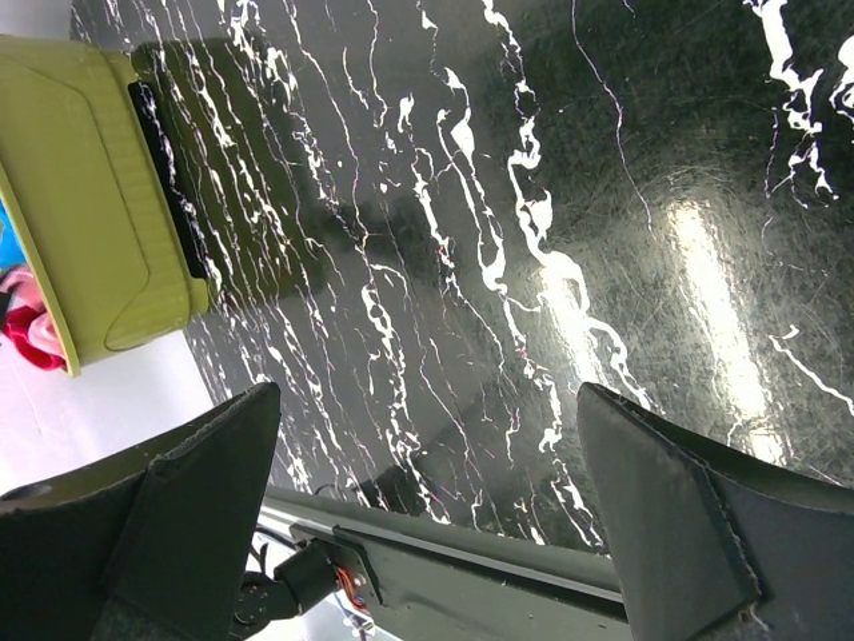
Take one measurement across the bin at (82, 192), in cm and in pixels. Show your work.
True span ≈ 34.0 cm
Edge pixels: (36, 40), (138, 345)
Apparent span = √((138 − 36)² + (345 − 40)²) = 322 px
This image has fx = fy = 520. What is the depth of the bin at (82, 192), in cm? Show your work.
Distance from the camera = focal length × true span ÷ apparent span = 520 × 34.0 ÷ 322 = 54.9 cm
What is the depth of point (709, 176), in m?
0.199
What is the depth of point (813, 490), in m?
0.074
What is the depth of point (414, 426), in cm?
41.2
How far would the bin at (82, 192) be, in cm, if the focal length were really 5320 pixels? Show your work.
Distance from the camera = focal length × true span ÷ apparent span = 5320 × 34.0 ÷ 322 = 561.7 cm
